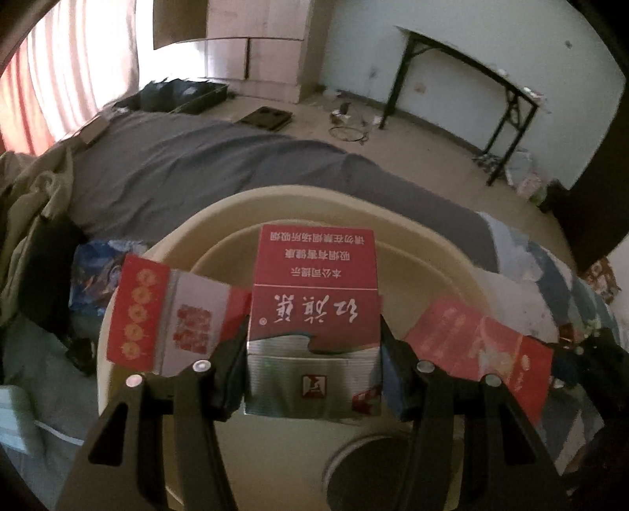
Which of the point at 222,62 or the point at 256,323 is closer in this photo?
the point at 256,323

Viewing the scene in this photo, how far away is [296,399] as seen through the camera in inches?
3.26

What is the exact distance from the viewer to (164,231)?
0.559 ft

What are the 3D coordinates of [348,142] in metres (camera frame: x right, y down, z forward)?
(0.202, -0.613, 1.142)

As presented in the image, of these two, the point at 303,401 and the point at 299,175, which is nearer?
the point at 303,401

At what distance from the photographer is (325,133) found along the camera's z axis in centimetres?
116.1

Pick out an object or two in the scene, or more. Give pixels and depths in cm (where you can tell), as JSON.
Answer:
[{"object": "grey sheet", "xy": [205, 165], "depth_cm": 21.0}, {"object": "black folding table", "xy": [473, 63]}, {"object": "cream basin", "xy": [274, 200], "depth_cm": 16.6}]

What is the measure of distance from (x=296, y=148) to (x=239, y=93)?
1.599 m

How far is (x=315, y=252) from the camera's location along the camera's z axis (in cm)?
10.2

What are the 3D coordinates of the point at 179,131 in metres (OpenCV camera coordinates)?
(-0.162, -0.161, 0.237)

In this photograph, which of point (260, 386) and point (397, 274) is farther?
point (397, 274)

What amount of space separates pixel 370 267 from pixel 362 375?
46 mm

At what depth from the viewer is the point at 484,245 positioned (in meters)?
0.219

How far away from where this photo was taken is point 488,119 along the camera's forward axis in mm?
1182

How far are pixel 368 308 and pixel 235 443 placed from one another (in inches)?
4.28

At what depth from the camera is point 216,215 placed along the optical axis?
14.8cm

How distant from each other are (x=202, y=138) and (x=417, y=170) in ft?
3.867

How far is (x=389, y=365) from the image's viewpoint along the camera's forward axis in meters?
0.080
